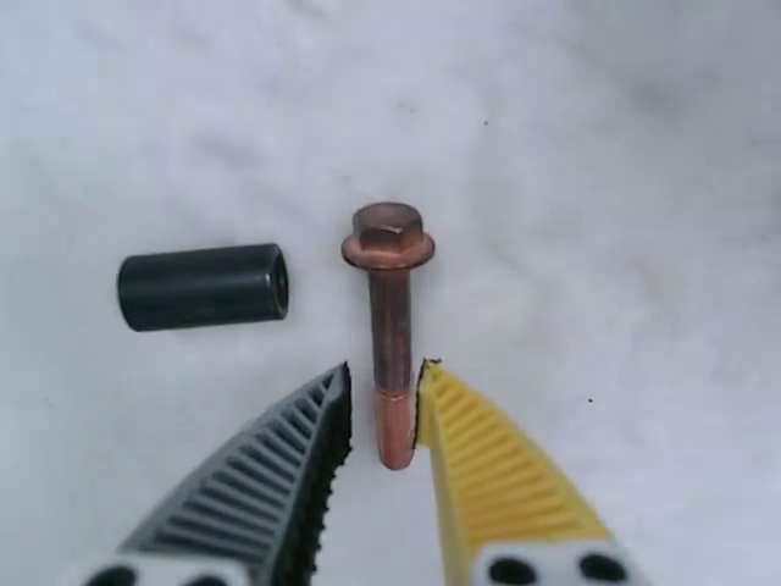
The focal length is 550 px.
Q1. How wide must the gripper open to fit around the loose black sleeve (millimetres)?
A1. Approximately 18 millimetres.

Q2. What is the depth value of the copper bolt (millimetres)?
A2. Approximately 127 millimetres.

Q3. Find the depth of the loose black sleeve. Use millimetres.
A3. Approximately 124 millimetres.

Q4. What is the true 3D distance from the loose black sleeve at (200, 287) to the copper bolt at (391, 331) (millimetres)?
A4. Approximately 44 millimetres.

